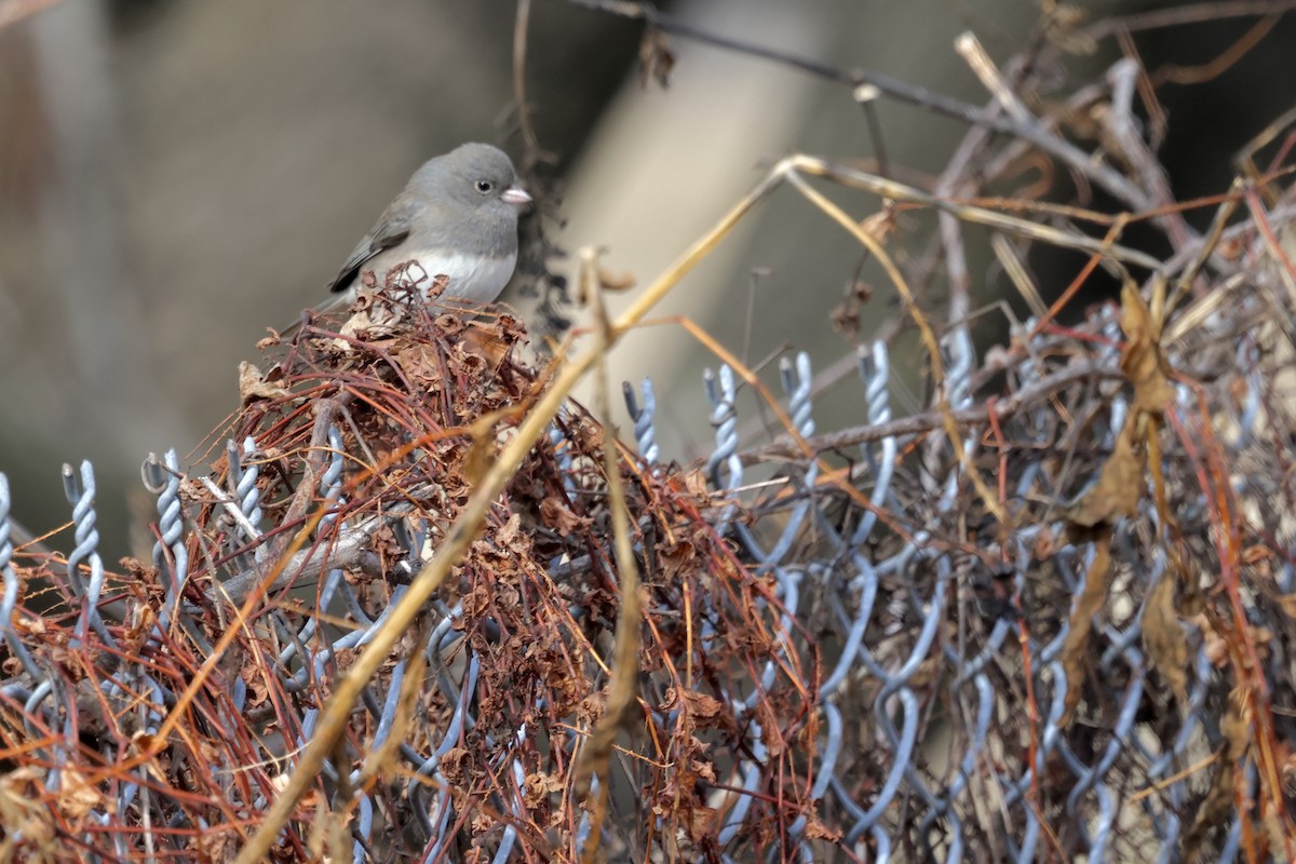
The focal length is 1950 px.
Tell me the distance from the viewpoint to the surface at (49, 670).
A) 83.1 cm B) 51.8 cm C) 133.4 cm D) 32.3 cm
B)
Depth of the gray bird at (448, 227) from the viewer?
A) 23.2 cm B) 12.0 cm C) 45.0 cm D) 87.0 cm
D)
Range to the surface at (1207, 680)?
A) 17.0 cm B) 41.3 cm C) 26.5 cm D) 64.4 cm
D)
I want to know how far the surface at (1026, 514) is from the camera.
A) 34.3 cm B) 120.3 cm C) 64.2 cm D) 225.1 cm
C)
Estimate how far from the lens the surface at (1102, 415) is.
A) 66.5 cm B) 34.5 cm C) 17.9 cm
A)
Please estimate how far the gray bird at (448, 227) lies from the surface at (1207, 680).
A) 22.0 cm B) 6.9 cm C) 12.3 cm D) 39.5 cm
D)
